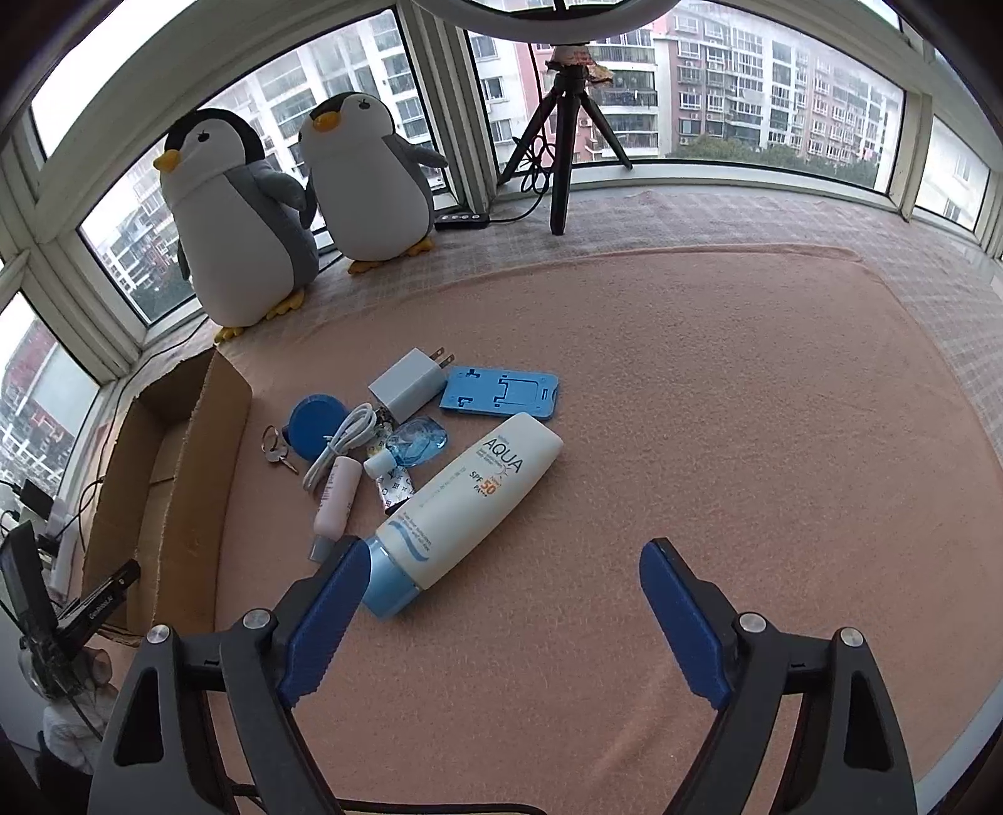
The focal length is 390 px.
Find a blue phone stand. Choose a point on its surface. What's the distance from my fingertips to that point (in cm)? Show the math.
Where the fingertips would meet: at (507, 542), depth ≈ 12.9 cm
Blue phone stand: at (502, 392), depth ≈ 26.1 cm
Ahead = object depth - fingertip depth = 26.1 - 12.9 = 13.2 cm
Right of the fingertips ≈ -0.2 cm
Down from the fingertips ≈ -6.5 cm
Straight-line distance = √(ahead² + right² + down²) = √(13.2² + (-0.2)² + (-6.5)²) = 14.7 cm
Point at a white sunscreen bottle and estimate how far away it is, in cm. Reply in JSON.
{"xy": [477, 496], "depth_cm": 20.1}
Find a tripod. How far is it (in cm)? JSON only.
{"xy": [565, 126], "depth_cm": 30.0}
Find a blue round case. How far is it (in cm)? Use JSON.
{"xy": [314, 420], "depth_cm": 25.6}
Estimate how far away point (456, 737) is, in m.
0.155
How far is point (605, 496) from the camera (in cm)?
21.5
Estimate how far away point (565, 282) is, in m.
0.325
